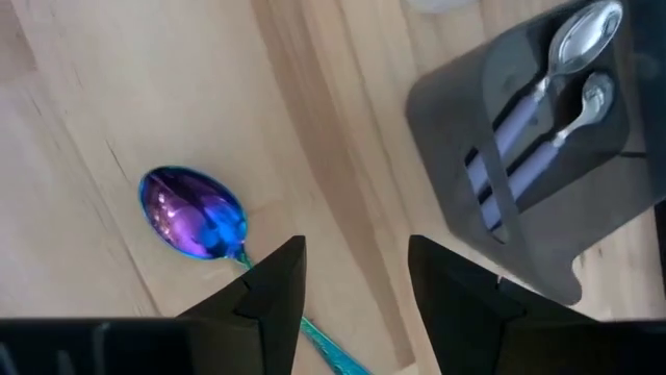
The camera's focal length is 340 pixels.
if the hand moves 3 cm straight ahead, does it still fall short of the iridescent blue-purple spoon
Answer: Yes.
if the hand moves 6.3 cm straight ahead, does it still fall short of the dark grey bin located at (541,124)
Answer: Yes.
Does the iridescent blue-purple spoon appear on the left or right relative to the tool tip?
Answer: Left!
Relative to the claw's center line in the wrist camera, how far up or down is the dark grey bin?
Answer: Shift 1.5 cm up to line up.
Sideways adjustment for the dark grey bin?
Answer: My estimate is 14.1 cm right.
